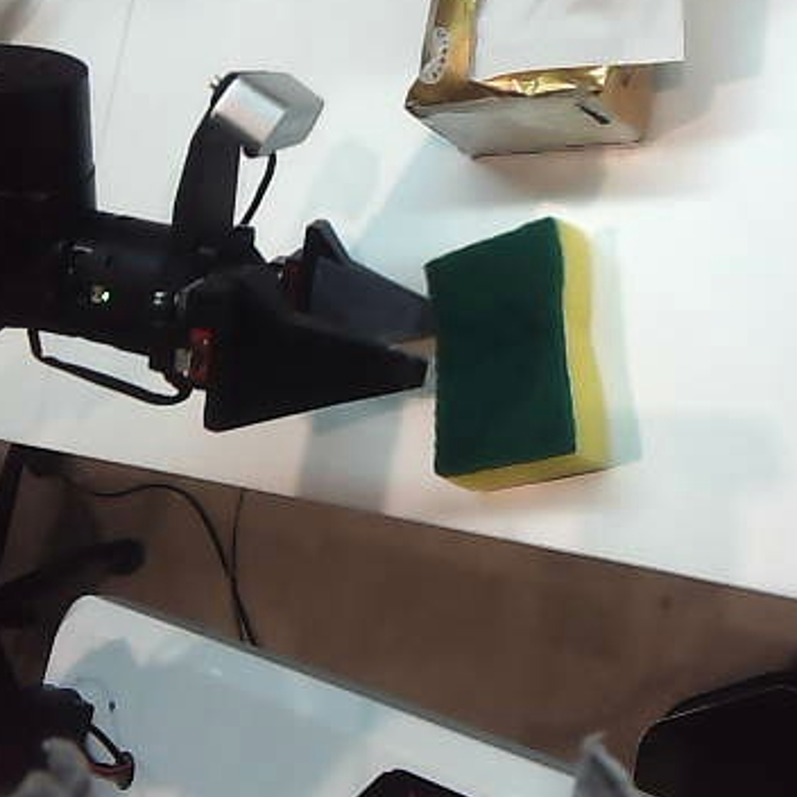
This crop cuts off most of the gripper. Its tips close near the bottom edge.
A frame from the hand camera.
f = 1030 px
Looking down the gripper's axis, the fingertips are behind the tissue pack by 35.3 centimetres.
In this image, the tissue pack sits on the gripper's right.
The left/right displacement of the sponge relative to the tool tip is 3.8 centimetres right.
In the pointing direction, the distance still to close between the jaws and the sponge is 29.4 centimetres.
